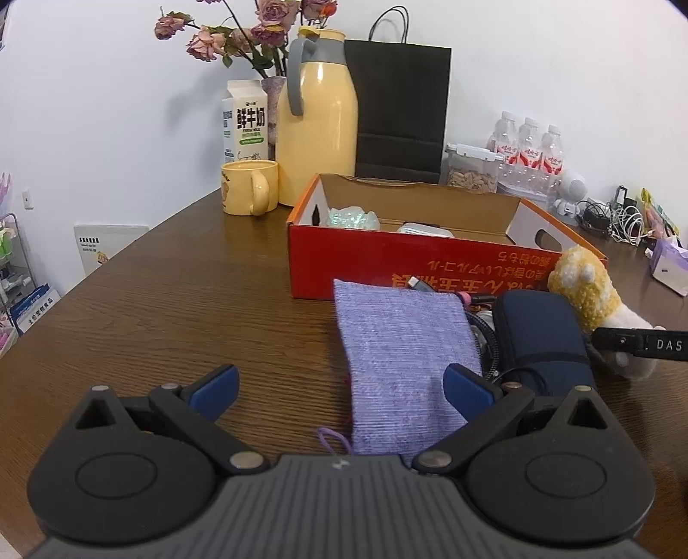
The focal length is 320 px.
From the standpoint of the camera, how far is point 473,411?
10.8 cm

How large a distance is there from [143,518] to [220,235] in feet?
1.363

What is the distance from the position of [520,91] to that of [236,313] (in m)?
0.758

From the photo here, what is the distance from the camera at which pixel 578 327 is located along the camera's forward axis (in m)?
0.194

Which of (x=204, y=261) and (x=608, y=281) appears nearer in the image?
(x=608, y=281)

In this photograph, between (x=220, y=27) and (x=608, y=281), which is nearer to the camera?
(x=608, y=281)

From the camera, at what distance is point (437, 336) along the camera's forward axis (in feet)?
0.623

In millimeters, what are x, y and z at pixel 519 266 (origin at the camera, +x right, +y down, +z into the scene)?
(161, -19, 260)

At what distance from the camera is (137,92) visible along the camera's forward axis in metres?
0.654

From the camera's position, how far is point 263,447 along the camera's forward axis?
0.161 meters

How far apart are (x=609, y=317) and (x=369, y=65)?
58.4 centimetres

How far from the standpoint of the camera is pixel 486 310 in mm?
263

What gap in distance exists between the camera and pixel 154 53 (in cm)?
59.4

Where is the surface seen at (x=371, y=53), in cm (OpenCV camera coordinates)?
(5.9, -45.5, 50.4)

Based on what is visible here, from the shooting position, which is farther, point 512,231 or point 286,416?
point 512,231

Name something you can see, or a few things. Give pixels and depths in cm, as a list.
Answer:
- purple knitted pouch (400, 357): 16.6 cm
- navy case (542, 331): 18.7 cm
- yellow thermos (316, 116): 44.5 cm
- plush toy (589, 288): 19.5 cm
- box (387, 258): 26.3 cm

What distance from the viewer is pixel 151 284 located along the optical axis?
11.76 inches

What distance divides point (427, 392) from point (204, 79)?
0.852m
